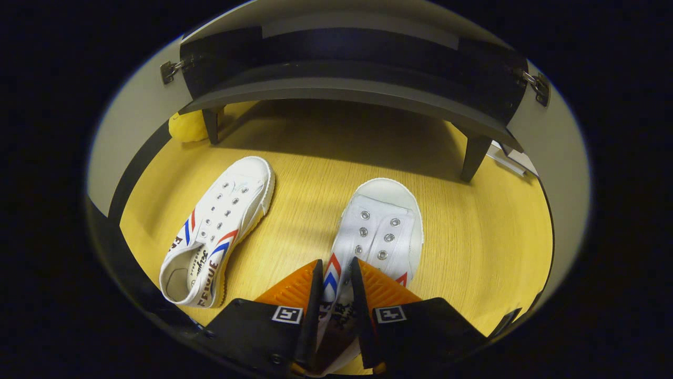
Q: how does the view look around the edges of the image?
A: black and curved, like a fisheye lens
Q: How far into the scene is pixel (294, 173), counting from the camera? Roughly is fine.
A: Roughly 22 centimeters.
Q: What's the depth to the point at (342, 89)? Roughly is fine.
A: Roughly 13 centimeters.
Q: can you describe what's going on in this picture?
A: a gripper with orange and black fingers is reaching down at one of two white sneakers with red and blue stripes. the shoes sit on a yellowish wood-look surface, with a dark raised shelf-like thing behind them. something yellow is partly visible off to the left.
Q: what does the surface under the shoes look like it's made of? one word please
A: wood
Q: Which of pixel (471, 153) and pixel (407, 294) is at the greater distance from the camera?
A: Pixel (471, 153).
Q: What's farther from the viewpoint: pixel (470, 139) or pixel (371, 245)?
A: Pixel (470, 139).
